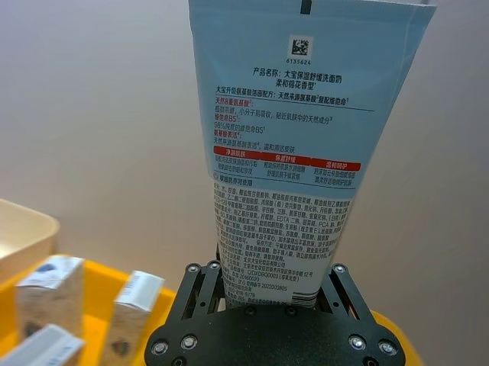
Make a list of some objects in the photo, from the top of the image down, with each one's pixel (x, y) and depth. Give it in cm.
beige plastic bin: [27, 235], 46.0 cm
yellow plastic bin: [102, 284], 38.3 cm
small cardboard box: [53, 293], 28.2 cm
small cardboard box: [133, 306], 29.2 cm
small cardboard box: [52, 345], 22.5 cm

